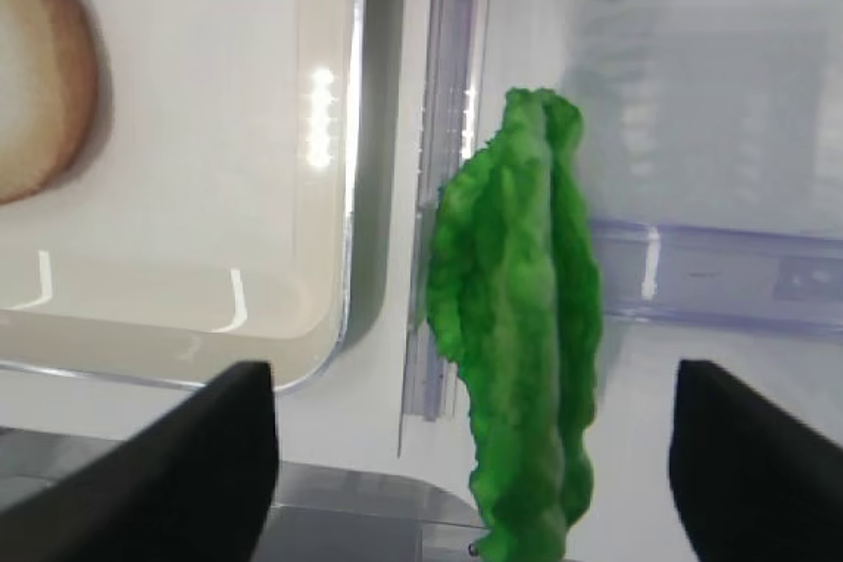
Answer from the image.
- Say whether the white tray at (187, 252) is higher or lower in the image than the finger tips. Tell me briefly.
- In the image, the white tray at (187, 252) appears higher than the finger tips.
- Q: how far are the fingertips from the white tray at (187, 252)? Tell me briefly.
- roughly 16.2 cm
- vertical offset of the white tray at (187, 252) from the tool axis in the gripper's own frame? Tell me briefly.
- It's 2.1 cm down.
